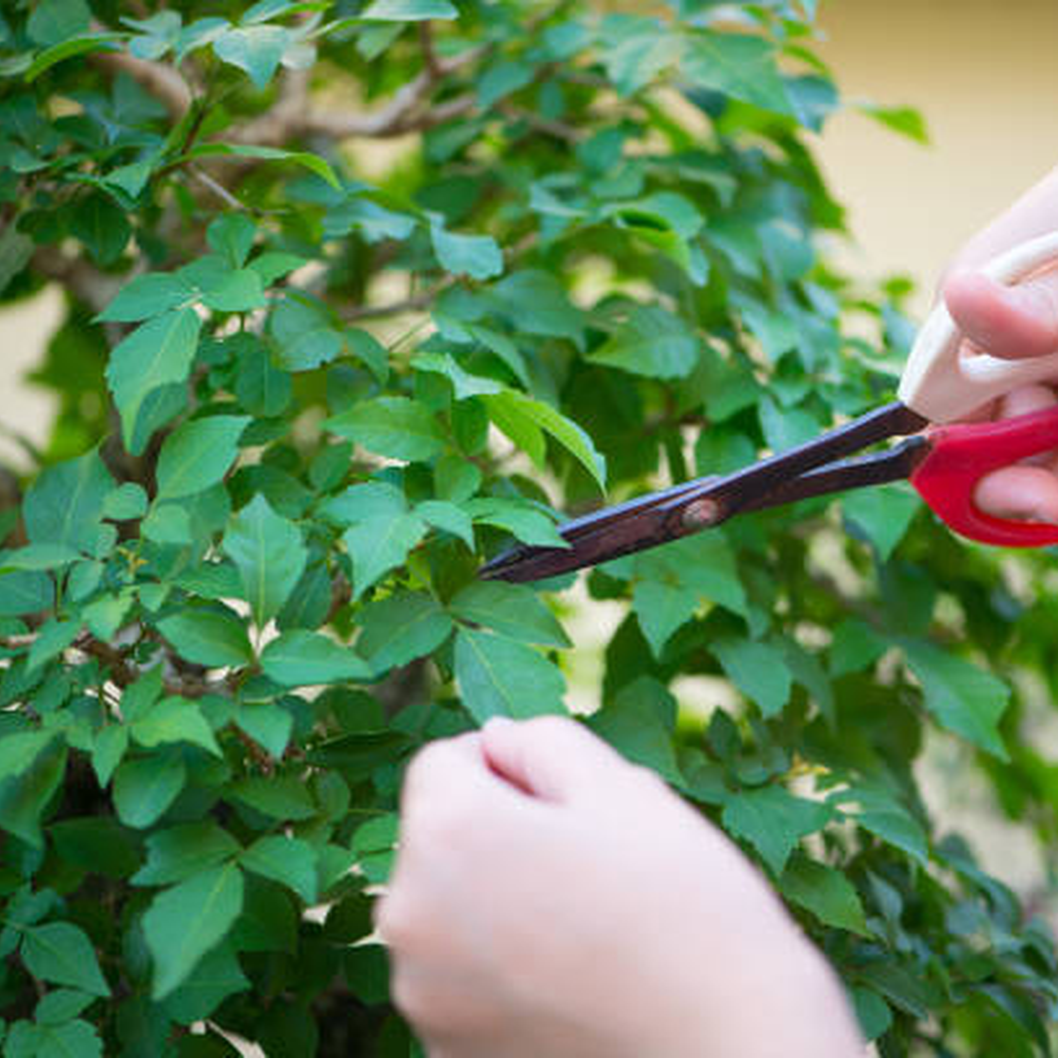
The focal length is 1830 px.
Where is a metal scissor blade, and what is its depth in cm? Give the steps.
Position in the image: (722, 496)
Edges: (478, 574), (924, 423)
Size in pixels = √((924 − 478)² + (574 − 423)²) = 471 px
Real size ≈ 10.6 cm
Distance from the camera = focal length × real size / size in pixels = 1830 × 10.6 / 471 = 41.2 cm
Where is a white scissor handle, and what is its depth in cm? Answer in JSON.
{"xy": [997, 377], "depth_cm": 43.0}
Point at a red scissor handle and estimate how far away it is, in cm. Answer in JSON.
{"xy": [1035, 439], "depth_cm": 44.6}
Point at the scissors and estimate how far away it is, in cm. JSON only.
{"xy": [932, 423], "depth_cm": 43.5}
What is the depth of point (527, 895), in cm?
31.3
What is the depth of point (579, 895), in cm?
31.1
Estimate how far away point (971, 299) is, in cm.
39.6
